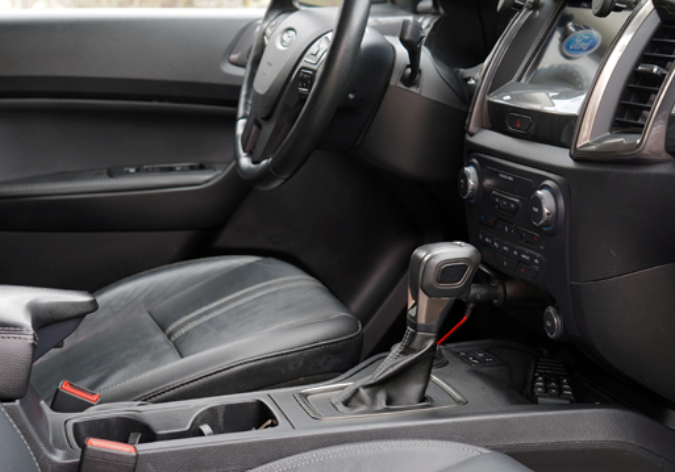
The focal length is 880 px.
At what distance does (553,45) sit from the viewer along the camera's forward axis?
4.40ft

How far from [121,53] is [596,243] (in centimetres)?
133

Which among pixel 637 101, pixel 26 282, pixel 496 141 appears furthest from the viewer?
pixel 26 282

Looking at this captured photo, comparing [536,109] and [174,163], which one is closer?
[536,109]

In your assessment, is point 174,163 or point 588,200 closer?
point 588,200

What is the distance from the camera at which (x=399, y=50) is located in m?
1.67

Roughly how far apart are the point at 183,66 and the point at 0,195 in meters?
0.53

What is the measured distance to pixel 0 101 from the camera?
210 cm

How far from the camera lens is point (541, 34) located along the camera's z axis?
4.48ft

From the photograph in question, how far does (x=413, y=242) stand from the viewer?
2.01 metres

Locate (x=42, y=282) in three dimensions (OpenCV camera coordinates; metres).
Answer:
(-0.71, 0.11, 2.10)

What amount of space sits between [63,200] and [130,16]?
47 centimetres

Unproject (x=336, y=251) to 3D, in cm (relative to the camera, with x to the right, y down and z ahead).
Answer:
(0, 4, 211)

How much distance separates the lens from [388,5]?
2185 millimetres

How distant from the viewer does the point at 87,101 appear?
2113 millimetres

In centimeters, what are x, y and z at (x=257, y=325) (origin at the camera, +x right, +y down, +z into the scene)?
(-13, 15, 147)

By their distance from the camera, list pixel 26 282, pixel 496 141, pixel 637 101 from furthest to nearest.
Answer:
pixel 26 282, pixel 496 141, pixel 637 101

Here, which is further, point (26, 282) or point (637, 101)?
point (26, 282)

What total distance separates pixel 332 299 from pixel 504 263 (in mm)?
340

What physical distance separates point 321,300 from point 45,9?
3.65 ft

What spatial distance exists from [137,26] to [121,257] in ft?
1.81

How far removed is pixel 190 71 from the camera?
2.11 metres

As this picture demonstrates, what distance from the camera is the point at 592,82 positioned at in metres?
1.15
